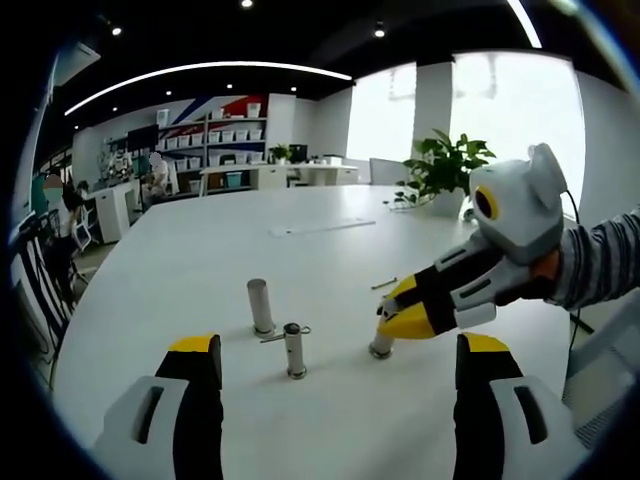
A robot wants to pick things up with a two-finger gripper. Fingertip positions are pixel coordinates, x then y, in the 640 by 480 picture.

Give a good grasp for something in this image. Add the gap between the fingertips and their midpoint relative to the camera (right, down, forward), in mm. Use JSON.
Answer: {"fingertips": [[243, 298], [278, 317]], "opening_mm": 50, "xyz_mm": [-75, 63, 200]}

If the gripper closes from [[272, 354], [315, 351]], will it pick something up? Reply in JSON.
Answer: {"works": true}

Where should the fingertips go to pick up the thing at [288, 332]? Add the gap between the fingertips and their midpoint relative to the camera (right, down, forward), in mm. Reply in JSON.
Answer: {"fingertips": [[272, 353], [314, 351]], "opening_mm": 35, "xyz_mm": [-32, 88, 155]}

